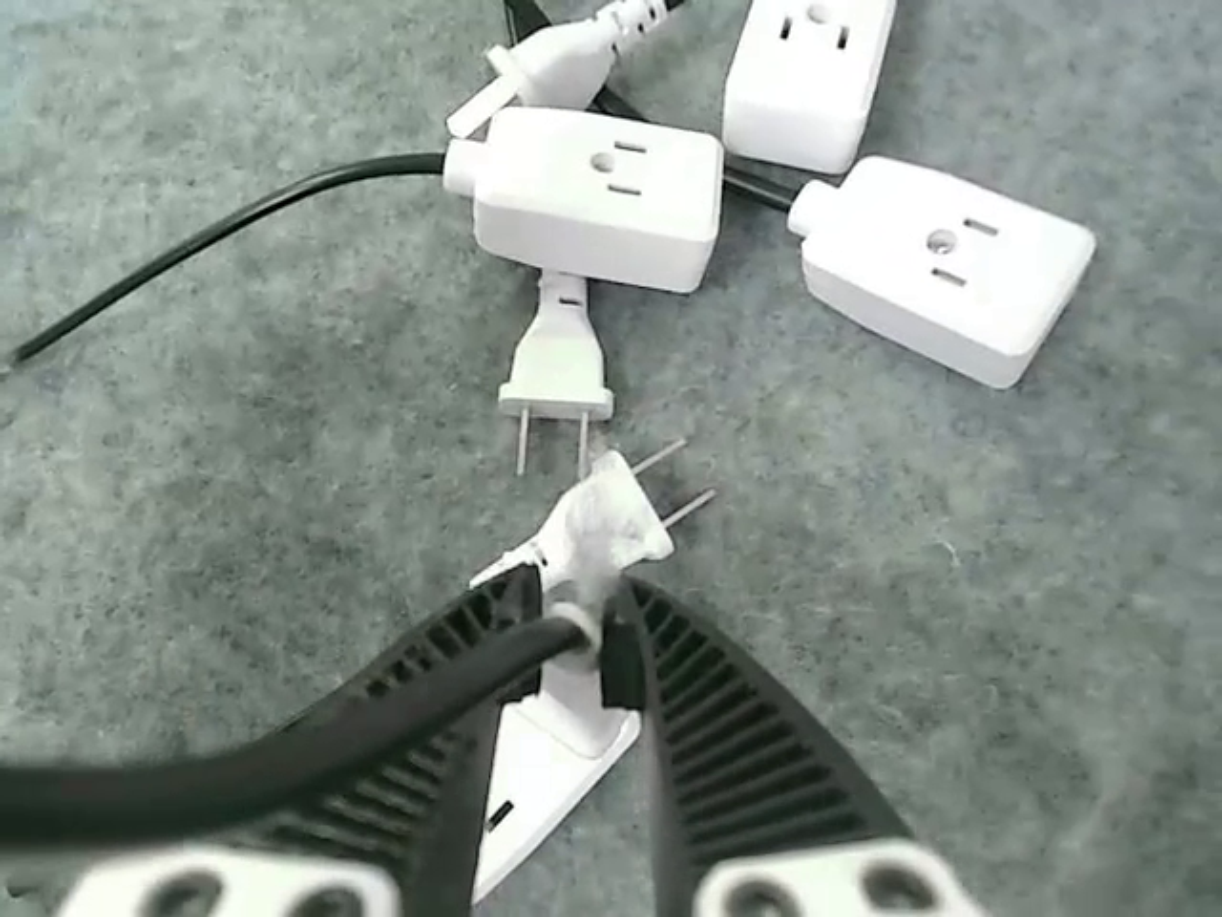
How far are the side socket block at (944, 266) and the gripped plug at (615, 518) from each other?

80 mm

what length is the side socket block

57 mm

